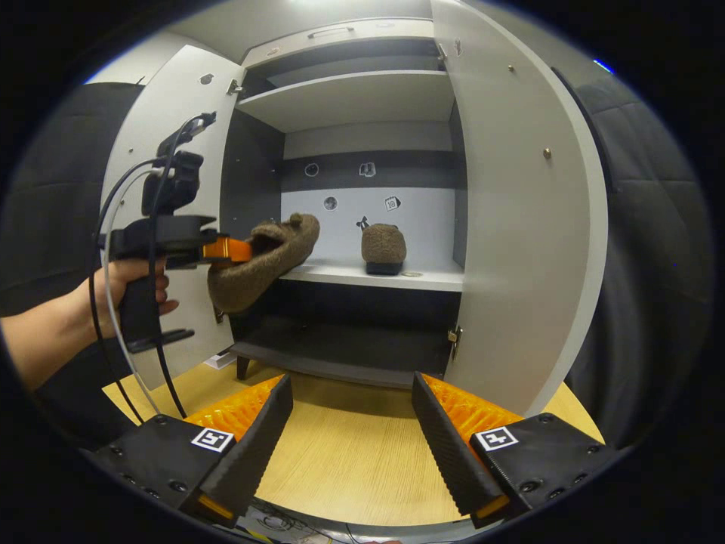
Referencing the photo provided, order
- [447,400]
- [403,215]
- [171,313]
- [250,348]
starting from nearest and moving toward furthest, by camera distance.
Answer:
1. [447,400]
2. [171,313]
3. [250,348]
4. [403,215]

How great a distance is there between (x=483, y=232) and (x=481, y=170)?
90mm

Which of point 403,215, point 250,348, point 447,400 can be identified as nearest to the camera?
point 447,400

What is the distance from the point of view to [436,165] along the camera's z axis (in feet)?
1.792

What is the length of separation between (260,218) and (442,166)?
48.9 centimetres

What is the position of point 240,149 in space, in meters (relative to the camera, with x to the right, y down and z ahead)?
(-0.279, -0.325, 0.443)

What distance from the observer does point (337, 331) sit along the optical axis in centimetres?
55.6

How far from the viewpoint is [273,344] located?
0.471m

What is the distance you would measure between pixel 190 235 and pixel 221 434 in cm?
16.4

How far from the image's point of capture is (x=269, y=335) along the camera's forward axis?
510mm

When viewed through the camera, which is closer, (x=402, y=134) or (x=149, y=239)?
(x=149, y=239)

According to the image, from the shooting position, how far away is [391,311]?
2.019ft

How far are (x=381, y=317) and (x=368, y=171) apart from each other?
440 mm

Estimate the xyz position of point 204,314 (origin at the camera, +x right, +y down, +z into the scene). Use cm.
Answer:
(-31.0, 9.4, 39.6)

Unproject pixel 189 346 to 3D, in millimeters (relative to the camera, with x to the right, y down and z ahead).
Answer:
(-328, 159, 353)

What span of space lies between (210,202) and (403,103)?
0.495 metres

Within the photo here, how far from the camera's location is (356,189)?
0.608 metres

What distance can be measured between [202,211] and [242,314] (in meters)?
0.275

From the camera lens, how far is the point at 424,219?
23.20 inches

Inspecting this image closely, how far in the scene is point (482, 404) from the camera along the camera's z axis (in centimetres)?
9.4

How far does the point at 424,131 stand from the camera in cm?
52.8

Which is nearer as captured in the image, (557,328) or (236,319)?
(557,328)

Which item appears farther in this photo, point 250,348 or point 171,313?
point 250,348
